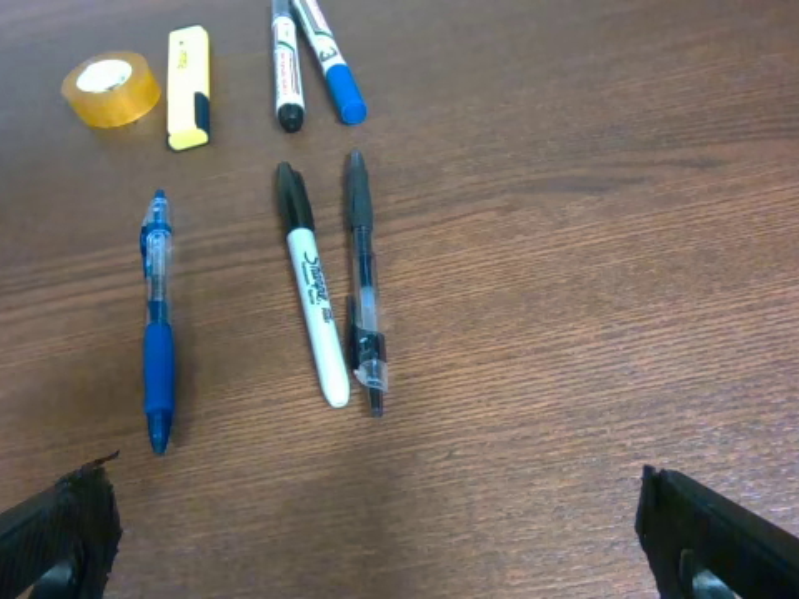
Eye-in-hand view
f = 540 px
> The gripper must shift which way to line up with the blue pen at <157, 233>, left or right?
left
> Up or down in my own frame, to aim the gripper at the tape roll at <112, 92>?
up
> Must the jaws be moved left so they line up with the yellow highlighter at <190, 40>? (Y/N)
Y
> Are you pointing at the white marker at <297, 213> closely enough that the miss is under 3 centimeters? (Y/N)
N
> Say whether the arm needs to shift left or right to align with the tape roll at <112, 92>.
left
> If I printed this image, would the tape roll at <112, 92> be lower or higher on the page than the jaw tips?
higher
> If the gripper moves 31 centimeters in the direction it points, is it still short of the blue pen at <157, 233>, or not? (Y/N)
N
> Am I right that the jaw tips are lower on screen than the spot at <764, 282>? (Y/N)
Y
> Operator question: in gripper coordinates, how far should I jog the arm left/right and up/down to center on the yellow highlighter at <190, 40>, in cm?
12.7 centimeters left, 7.8 centimeters up
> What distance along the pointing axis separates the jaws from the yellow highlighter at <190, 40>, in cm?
31.4 centimeters
